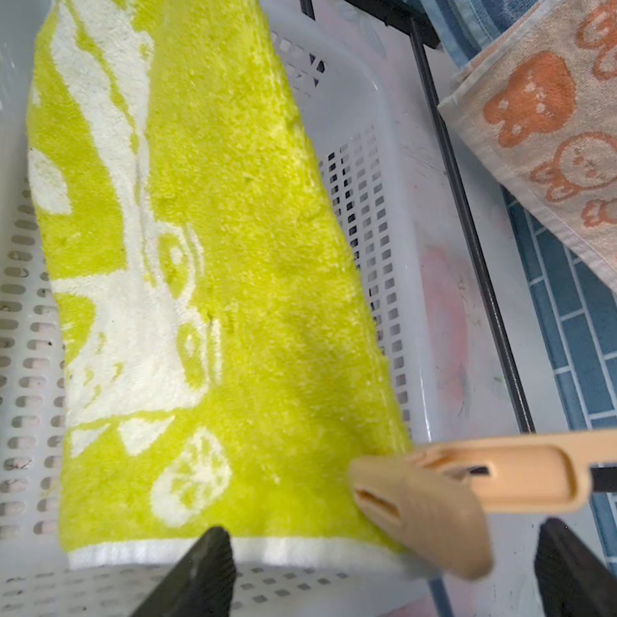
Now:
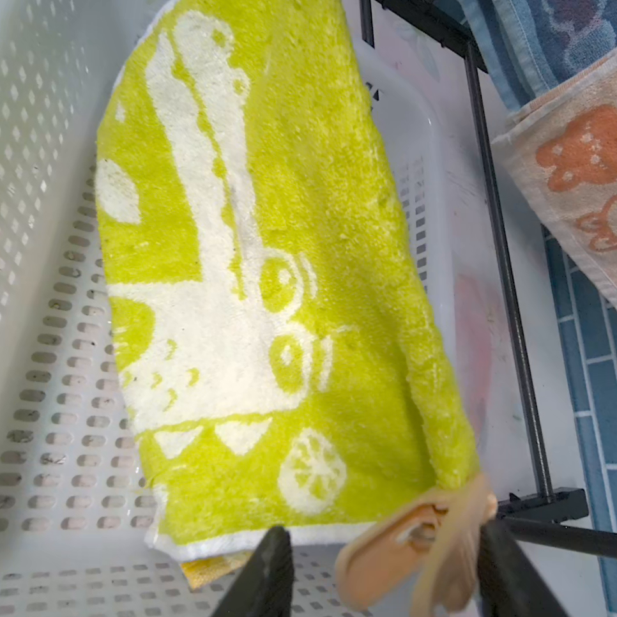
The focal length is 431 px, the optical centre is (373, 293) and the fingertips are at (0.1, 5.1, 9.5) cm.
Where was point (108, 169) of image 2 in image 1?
[35, 159]
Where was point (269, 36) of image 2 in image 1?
out of view
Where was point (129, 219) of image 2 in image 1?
[60, 210]
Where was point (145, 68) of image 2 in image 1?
[50, 43]
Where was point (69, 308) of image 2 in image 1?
[19, 309]
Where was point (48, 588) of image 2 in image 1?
[24, 594]
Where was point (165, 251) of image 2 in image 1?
[97, 240]
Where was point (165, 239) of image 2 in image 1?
[96, 228]
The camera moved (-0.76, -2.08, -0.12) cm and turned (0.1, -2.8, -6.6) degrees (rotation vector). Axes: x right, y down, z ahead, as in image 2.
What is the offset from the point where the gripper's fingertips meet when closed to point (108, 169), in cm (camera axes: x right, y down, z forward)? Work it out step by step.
Match in image 1: (35, 159)
Lens distortion: small
Corrected for the turn = (35, 159) rotated by (-0.1, 2.8, 6.6) degrees = (85, 129)
Disparity in y = 129 - 169 = -40 px
Pixels from centre = 129 - 293 = -164 px
Depth = (focal length * move down - pixels from centre * move ahead) / disparity = (431 * (-2.08) - (-164) * (-0.12)) / (-40) = (-896.48 - 19.68) / (-40) = -916.16 / (-40) = 22.9 cm
Right of the camera: about -14.2 cm
Down from the camera: about -6.2 cm
Offset = (right, down, depth) - fingertips = (-14.2, -6.2, 22.9) - (0.1, 5.1, 9.5) = (-14.3, -11.3, 13.4) cm
Between the fingers? no
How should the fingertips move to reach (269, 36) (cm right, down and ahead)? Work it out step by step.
Match in image 1: out of view, so can't triangulate
Estimated depth: about 18.8 cm
Right of the camera: about -4.6 cm
Down from the camera: about -10.5 cm
Offset = (right, down, depth) - fingertips = (-4.6, -10.5, 18.8) - (0.1, 5.1, 9.5) = (-4.7, -15.6, 9.3) cm
Between the fingers? no
